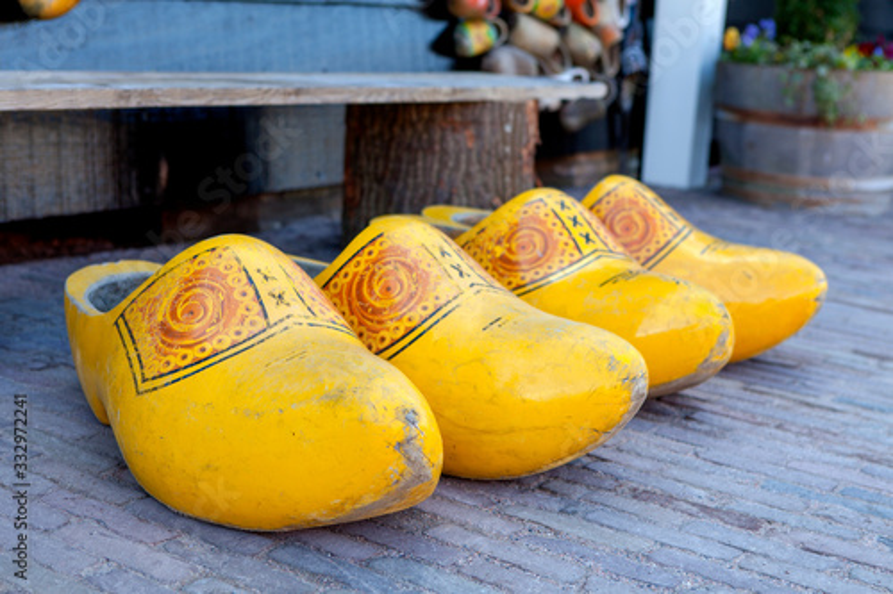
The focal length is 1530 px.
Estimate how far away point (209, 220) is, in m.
4.298
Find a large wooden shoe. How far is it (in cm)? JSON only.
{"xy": [247, 389], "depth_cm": 216.3}
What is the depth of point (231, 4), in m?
4.085
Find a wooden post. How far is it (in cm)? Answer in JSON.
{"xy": [436, 157], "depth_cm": 381.1}
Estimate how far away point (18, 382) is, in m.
2.748
